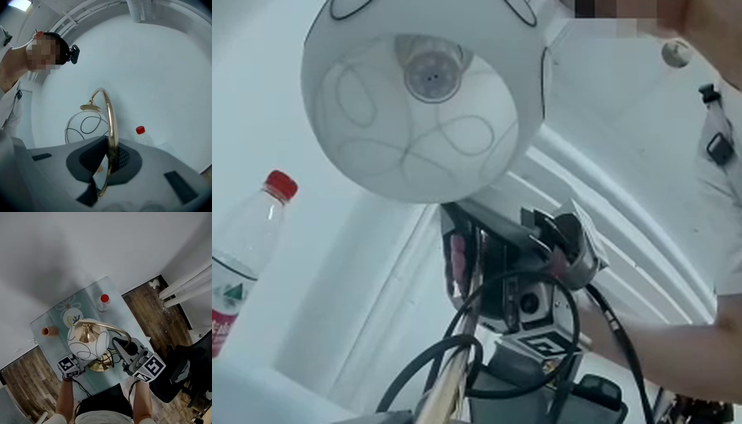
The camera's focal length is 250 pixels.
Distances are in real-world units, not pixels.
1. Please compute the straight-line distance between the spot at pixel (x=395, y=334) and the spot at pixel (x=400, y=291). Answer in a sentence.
The Euclidean distance from the spot at pixel (x=395, y=334) to the spot at pixel (x=400, y=291) measures 8.3 in.
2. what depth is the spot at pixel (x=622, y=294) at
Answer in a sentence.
The photo places the spot at pixel (x=622, y=294) at a depth of 82.0 in.
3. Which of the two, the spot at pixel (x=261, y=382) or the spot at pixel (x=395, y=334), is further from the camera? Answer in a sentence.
Ranking the spot at pixel (x=261, y=382) and the spot at pixel (x=395, y=334) by depth, the farther comes out as the spot at pixel (x=395, y=334).
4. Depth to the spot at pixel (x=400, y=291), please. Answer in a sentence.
The estimated depth of the spot at pixel (x=400, y=291) from the camera is 43.4 in.
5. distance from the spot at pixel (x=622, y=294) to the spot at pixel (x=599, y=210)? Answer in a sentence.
Between the spot at pixel (x=622, y=294) and the spot at pixel (x=599, y=210), the distance is 36.7 in.
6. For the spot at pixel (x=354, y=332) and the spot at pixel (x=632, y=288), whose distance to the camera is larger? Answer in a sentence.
In terms of distance to the camera, between the spot at pixel (x=354, y=332) and the spot at pixel (x=632, y=288) the larger belongs to the spot at pixel (x=632, y=288).
